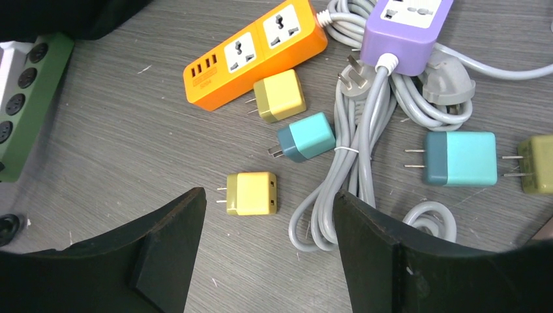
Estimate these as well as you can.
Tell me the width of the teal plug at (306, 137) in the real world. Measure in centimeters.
3.7 cm
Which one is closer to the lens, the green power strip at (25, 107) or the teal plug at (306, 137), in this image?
The teal plug
